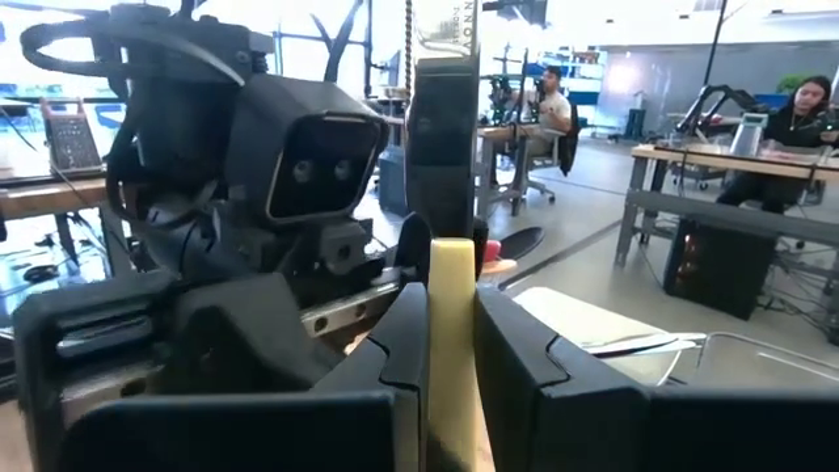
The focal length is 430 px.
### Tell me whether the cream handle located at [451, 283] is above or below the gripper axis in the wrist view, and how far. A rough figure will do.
Up 9 mm.

